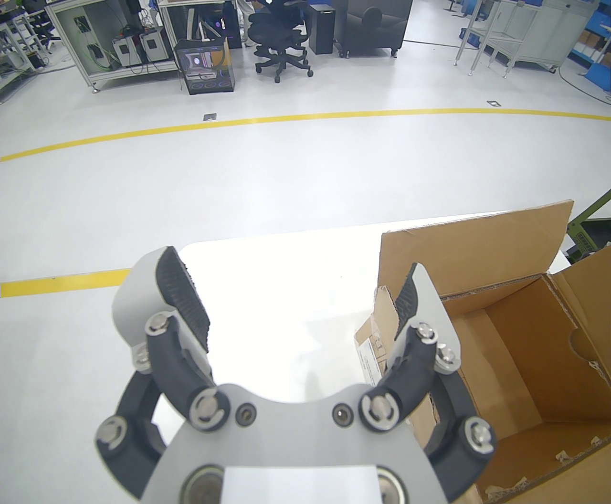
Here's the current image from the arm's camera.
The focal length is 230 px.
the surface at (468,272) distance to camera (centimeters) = 31
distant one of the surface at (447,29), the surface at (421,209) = surface at (447,29)
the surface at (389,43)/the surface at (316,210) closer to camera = surface at (316,210)
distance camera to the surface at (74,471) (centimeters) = 75
